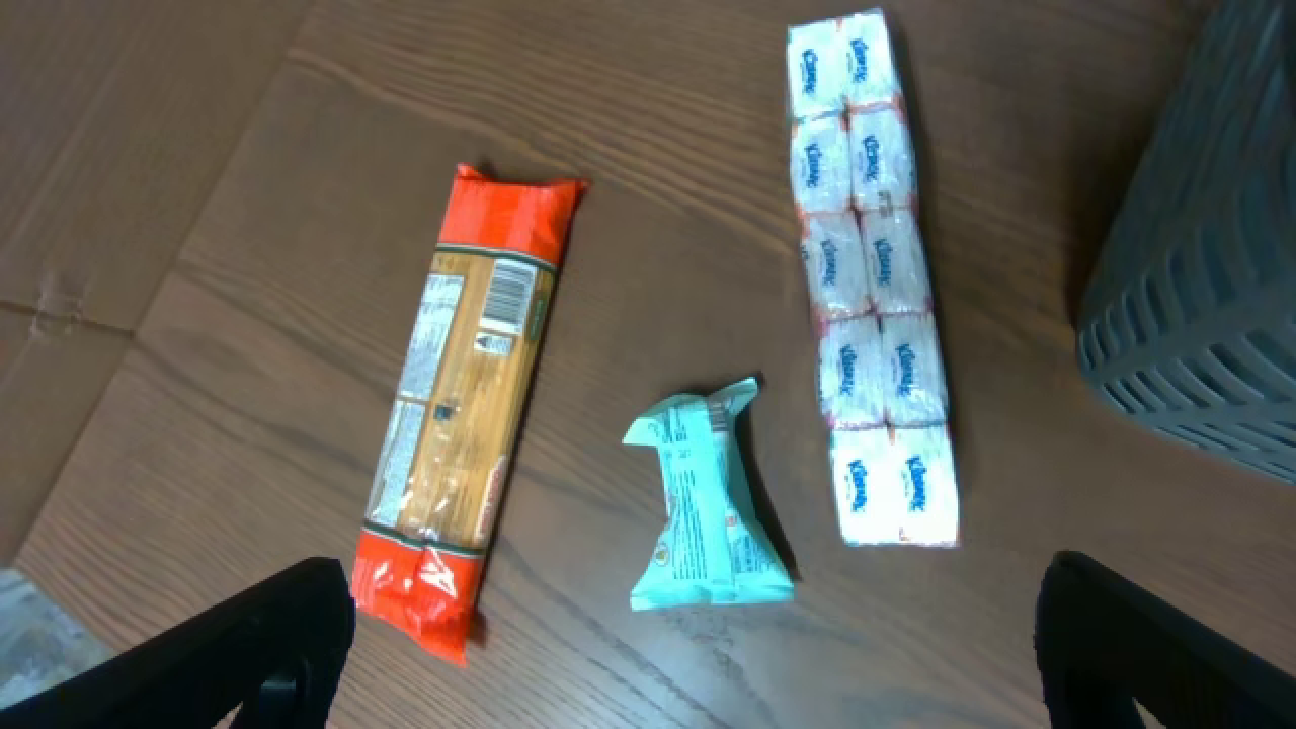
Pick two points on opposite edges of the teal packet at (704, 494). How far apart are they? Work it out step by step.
Physical size ≈ 11.1 cm
Edges: (698, 394), (712, 603)
Size in pixels = √((712 − 698)² + (603 − 394)²) = 209 px
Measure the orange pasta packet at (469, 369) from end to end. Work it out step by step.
Physical size ≈ 27.7 cm
Edges: (404, 631), (516, 185)
Size in pixels = √((516 − 404)² + (631 − 185)²) = 460 px
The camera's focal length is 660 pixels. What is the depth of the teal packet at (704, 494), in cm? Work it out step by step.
Depth = focal length × physical size / size in pixels = 660 × 11.1 / 209 = 35.1 cm
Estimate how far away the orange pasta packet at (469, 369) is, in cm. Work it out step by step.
Depth = focal length × physical size / size in pixels = 660 × 27.7 / 460 = 39.7 cm
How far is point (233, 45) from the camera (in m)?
0.496
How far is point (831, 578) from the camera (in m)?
0.361
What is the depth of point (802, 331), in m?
0.388
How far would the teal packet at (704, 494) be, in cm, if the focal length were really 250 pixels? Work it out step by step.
Depth = focal length × physical size / size in pixels = 250 × 11.1 / 209 = 13.3 cm
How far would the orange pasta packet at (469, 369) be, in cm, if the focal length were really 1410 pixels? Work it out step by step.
Depth = focal length × physical size / size in pixels = 1410 × 27.7 / 460 = 84.9 cm
